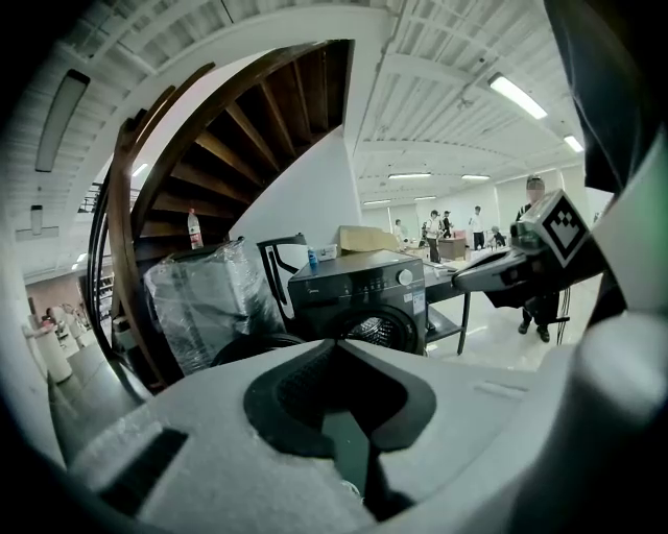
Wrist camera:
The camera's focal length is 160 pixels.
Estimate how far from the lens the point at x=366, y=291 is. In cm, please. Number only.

63.7

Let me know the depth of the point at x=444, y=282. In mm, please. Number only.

1051

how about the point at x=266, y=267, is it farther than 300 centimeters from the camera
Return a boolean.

false

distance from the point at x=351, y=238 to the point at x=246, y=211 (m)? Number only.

1.413

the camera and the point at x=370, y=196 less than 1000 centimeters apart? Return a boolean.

true

